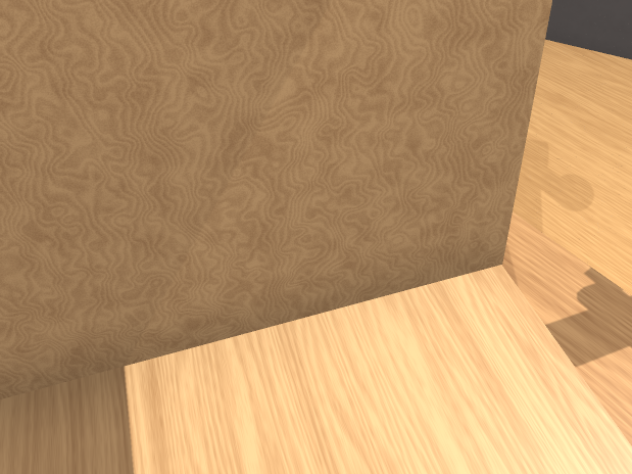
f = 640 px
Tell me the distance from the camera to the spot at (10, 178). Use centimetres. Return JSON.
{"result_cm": 23.0}
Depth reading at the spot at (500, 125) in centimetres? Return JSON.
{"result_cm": 28.2}
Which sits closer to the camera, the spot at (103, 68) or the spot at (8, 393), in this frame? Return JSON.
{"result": "spot at (103, 68)"}
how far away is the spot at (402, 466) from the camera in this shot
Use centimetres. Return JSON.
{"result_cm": 27.0}
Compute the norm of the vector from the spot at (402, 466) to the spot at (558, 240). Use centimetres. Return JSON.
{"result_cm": 183.5}
